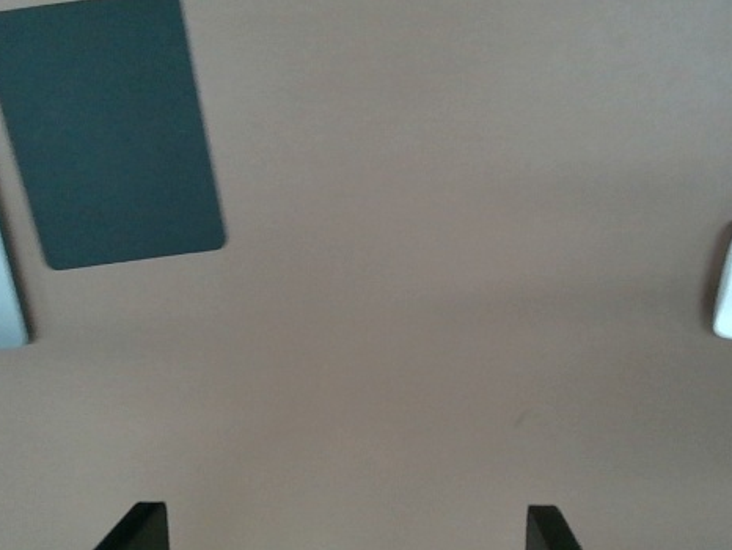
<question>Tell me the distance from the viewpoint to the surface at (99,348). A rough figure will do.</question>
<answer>561mm</answer>
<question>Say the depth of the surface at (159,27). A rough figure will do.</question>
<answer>496mm</answer>
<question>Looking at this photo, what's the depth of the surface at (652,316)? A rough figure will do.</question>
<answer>554mm</answer>
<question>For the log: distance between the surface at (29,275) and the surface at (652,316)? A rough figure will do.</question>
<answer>565mm</answer>
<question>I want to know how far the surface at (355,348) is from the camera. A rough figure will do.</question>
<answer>561mm</answer>
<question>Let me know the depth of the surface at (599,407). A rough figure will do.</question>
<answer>576mm</answer>
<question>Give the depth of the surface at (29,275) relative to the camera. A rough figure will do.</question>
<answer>544mm</answer>
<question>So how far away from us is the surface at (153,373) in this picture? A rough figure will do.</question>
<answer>567mm</answer>
